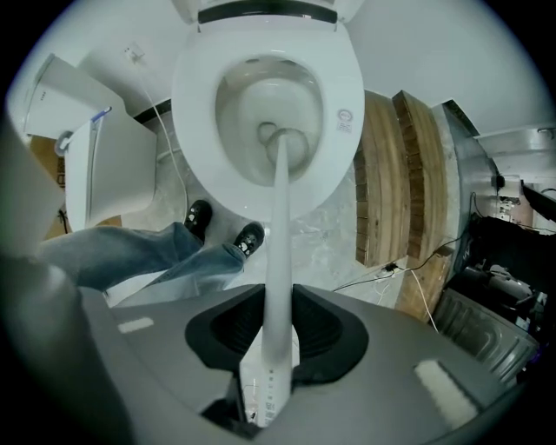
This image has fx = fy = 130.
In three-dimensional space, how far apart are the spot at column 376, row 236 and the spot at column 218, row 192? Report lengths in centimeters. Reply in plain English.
In the real scene, the spot at column 376, row 236 and the spot at column 218, row 192 are separated by 71.9 cm, point to point.
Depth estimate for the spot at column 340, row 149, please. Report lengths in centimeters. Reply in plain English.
Measured from the camera, the spot at column 340, row 149 is 18.9 cm away.
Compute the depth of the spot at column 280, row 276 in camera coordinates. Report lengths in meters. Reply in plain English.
The spot at column 280, row 276 sits 0.109 m from the camera.
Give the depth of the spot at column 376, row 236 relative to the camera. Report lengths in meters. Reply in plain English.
Measured from the camera, the spot at column 376, row 236 is 0.580 m away.
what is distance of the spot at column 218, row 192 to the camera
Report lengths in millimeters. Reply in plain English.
From where the picture was taken, the spot at column 218, row 192 is about 185 mm away.
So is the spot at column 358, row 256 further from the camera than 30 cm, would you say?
yes
